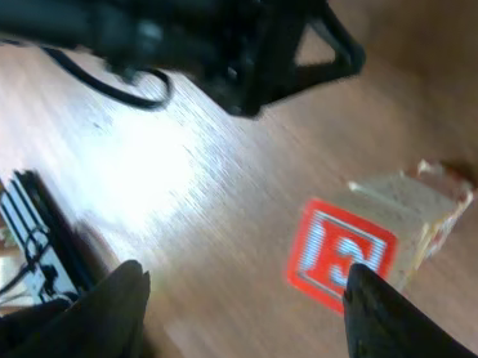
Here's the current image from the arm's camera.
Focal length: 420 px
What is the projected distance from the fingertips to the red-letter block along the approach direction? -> 29mm more.
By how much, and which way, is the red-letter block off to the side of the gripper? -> 29mm right to line up with the red-letter block.
